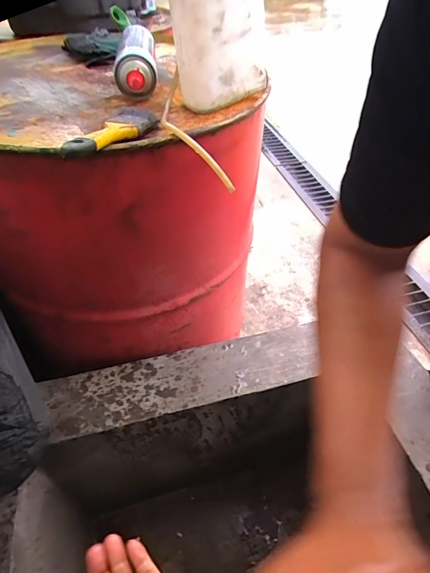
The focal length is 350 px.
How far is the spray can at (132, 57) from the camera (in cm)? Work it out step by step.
Opposite edges: (135, 24), (135, 98)
Actual size ~ 12.2 cm
Size in pixels = 98 - 24 = 74 px
Distance from the camera = focal length * actual size / size in pixels = 350 * 12.2 / 74 = 57.7 cm
